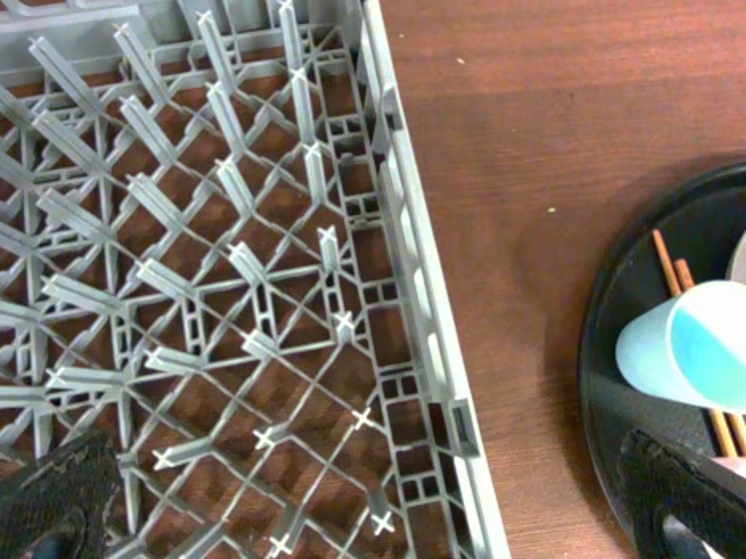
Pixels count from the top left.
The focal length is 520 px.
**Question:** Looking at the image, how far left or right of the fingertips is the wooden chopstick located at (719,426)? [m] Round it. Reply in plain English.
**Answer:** The left/right displacement of the wooden chopstick located at (719,426) relative to the tool tip is 0.25 meters to the right.

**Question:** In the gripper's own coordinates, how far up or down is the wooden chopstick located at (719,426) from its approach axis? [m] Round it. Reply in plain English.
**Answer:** The TCP, moving up or down in the gripper's frame to center on the wooden chopstick located at (719,426), needs to go 0.19 meters down.

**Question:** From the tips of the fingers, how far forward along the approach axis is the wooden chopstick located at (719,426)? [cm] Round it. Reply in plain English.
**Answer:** Depth-wise, along the approach, the wooden chopstick located at (719,426) lies in front of the fingers by 21 centimeters.

